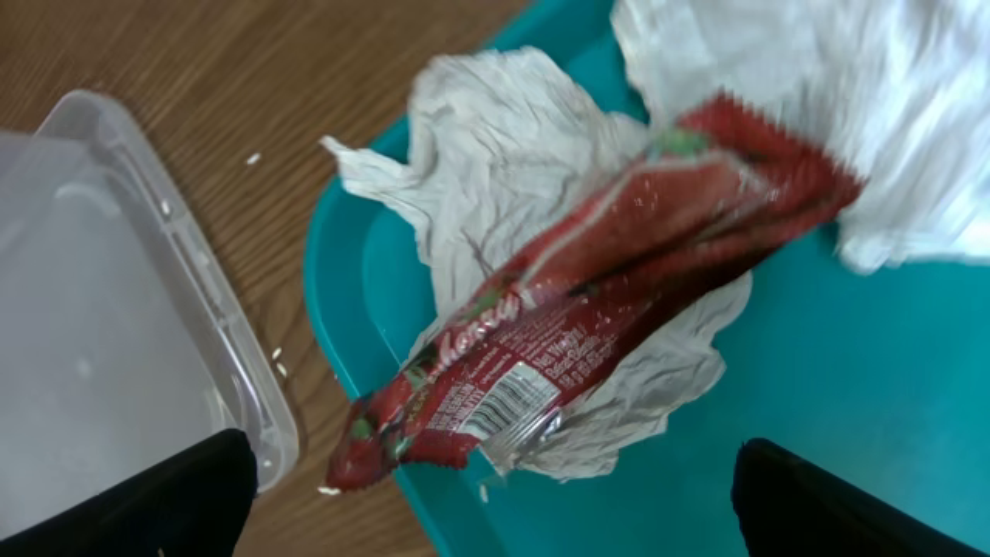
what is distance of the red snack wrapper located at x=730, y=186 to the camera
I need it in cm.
10.9 centimeters
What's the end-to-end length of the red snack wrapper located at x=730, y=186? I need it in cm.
14.0 centimeters
